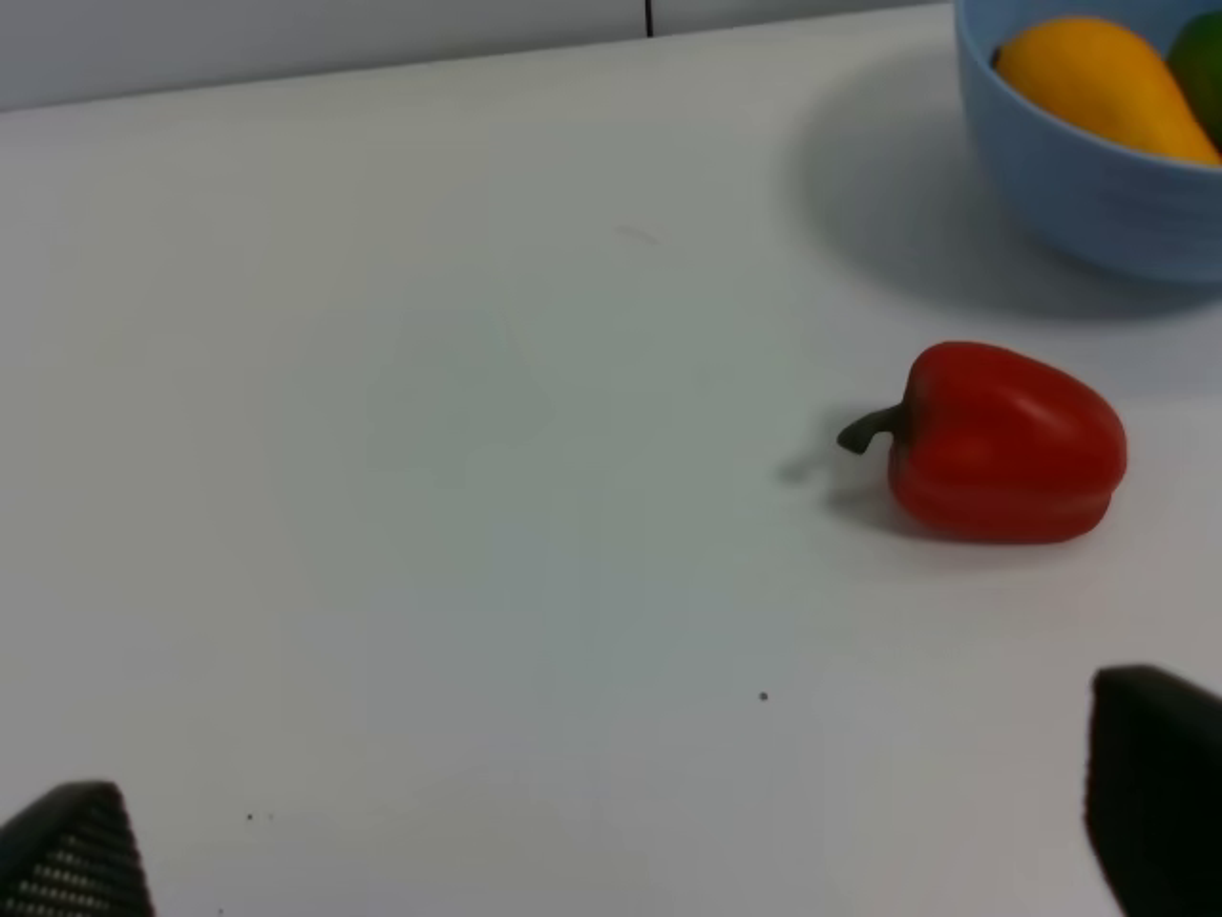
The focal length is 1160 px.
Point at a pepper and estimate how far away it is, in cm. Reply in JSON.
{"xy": [1007, 449], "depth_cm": 42.0}
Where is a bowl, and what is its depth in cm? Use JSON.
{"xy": [1138, 214], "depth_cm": 46.1}
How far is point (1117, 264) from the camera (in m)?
0.495
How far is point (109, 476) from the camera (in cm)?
50.0
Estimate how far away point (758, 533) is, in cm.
46.4
